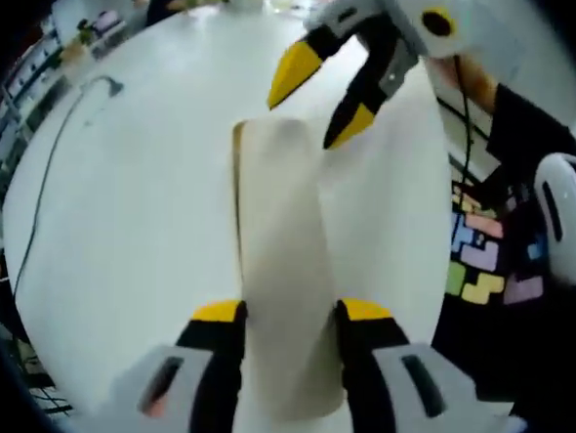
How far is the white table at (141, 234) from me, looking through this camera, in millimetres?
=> 156 mm
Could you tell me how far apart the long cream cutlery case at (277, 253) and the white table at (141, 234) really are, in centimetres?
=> 13.4 cm
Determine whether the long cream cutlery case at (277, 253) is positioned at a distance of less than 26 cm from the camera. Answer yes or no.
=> yes
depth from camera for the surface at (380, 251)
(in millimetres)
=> 164 mm
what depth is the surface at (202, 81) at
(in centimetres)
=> 24.6 cm
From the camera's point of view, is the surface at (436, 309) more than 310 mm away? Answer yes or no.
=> no
